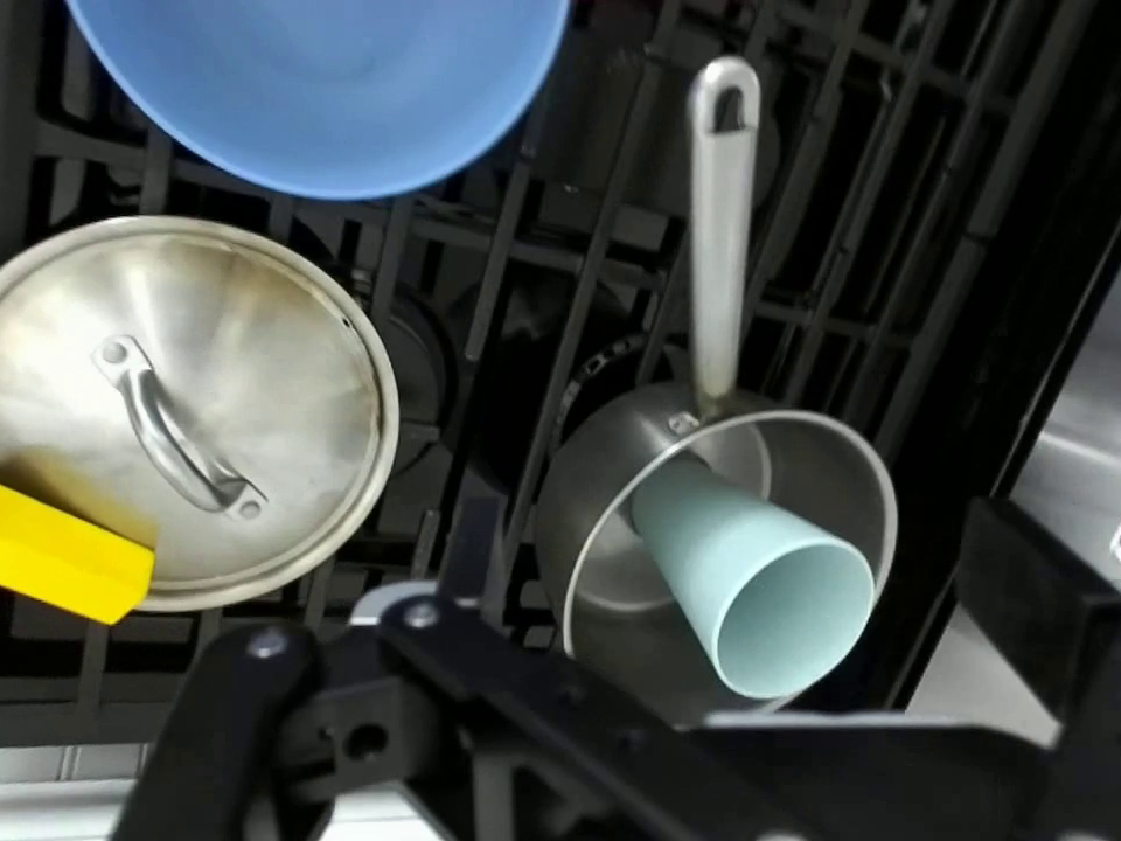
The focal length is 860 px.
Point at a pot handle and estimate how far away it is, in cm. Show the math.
Position in the image: (723, 235)
Edges: (723, 56), (723, 398)
Size in pixels = 398 - 56 = 342 px
True size: about 14.7 cm
Depth = focal length * true size / size in pixels = 860 * 14.7 / 342 = 37.0 cm
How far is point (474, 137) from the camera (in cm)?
33.2
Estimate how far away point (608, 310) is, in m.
0.465
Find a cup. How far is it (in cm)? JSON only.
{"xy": [719, 550], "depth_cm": 40.7}
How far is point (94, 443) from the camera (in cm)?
38.1
